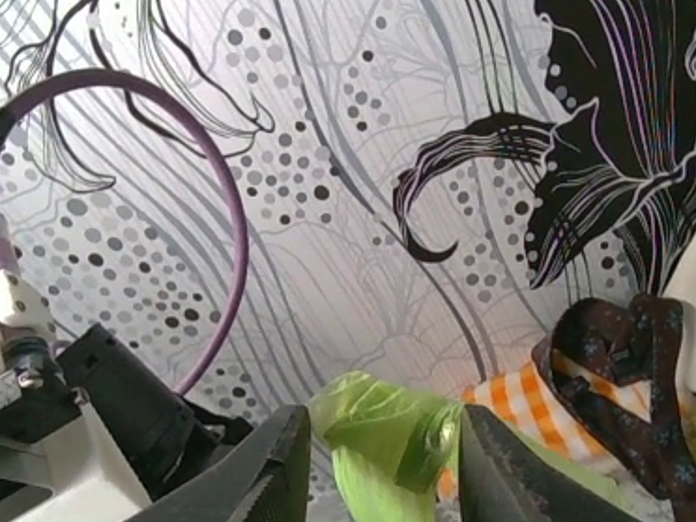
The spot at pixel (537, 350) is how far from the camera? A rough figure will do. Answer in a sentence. Seen from the camera, the spot at pixel (537, 350) lies at a depth of 809 millimeters.
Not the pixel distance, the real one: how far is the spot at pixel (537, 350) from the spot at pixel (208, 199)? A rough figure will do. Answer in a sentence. Between the spot at pixel (537, 350) and the spot at pixel (208, 199), the distance is 394 millimeters.
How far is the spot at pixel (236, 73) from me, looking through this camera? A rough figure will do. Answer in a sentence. The spot at pixel (236, 73) is at a depth of 661 millimeters.
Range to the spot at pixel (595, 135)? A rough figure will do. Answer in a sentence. Relative to the camera, the spot at pixel (595, 135) sits at a depth of 730 millimeters.
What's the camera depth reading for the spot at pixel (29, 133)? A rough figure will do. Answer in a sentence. The camera depth at the spot at pixel (29, 133) is 665 millimeters.
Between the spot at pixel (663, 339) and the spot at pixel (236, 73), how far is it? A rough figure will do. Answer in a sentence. distance from the spot at pixel (236, 73) to the spot at pixel (663, 339) is roughly 482 millimeters
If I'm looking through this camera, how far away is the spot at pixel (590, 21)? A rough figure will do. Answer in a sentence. From the viewpoint of this photo, the spot at pixel (590, 21) is 669 millimeters away.
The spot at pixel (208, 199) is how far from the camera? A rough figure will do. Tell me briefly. The depth of the spot at pixel (208, 199) is 718 millimeters.
